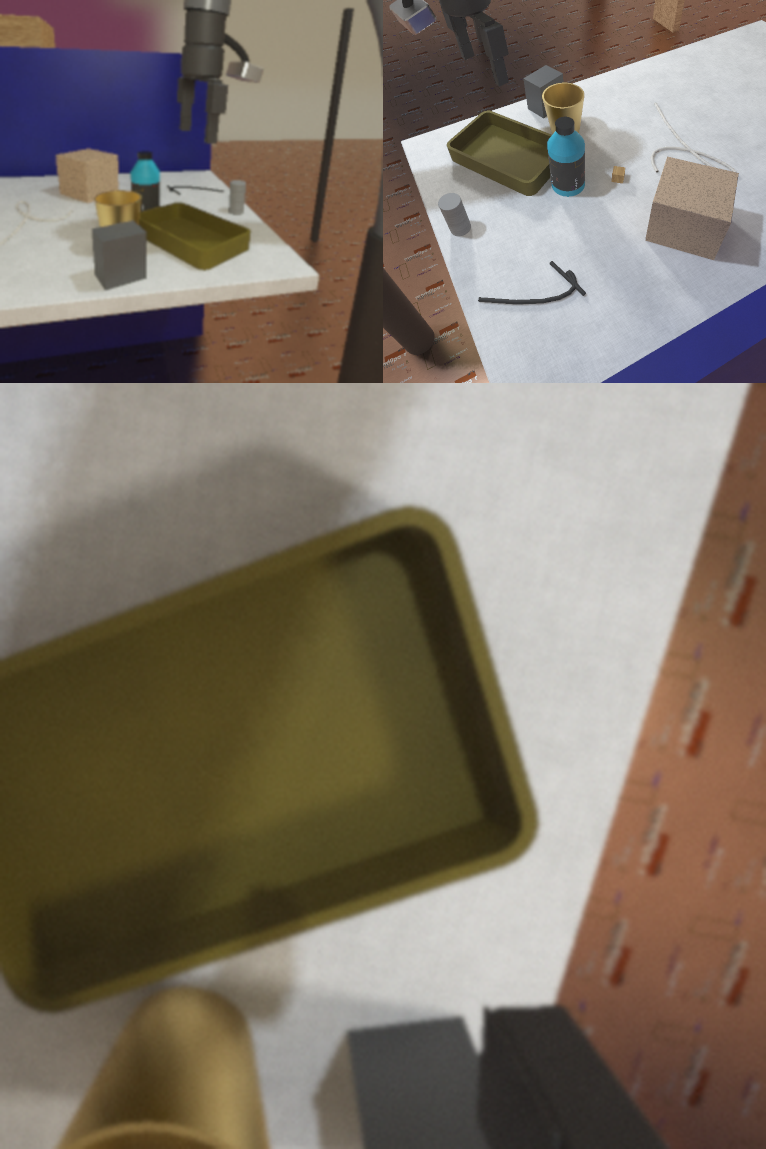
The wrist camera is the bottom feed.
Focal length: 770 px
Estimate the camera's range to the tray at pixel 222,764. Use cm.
Approx. 28.8 cm.
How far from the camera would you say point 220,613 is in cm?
Approx. 27.2 cm.
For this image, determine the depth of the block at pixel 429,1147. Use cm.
Approx. 26.5 cm.
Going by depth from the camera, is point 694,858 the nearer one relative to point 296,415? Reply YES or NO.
NO.
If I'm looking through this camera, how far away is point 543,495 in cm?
Approx. 28.0 cm.
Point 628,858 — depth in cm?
Approx. 108.6 cm.
